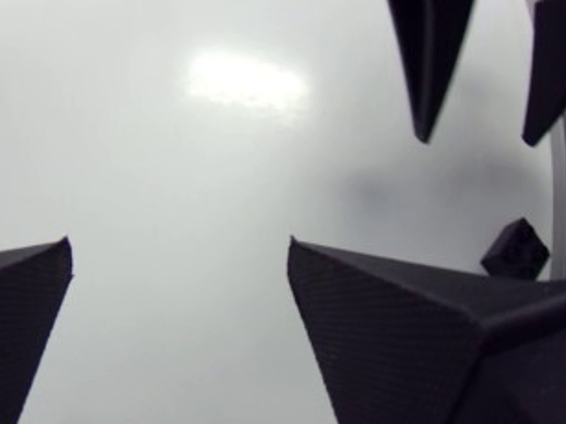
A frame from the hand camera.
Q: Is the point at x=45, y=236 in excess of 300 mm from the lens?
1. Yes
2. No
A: 2
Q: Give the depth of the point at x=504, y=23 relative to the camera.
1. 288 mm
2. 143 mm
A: 1
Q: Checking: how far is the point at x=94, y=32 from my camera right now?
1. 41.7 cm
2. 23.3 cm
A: 2
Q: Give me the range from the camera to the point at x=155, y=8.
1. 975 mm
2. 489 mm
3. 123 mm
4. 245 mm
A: 4
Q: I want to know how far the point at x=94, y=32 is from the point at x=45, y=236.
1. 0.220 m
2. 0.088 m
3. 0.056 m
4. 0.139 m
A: 4
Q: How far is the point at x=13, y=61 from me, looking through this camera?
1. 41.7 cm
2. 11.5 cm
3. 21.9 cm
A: 3
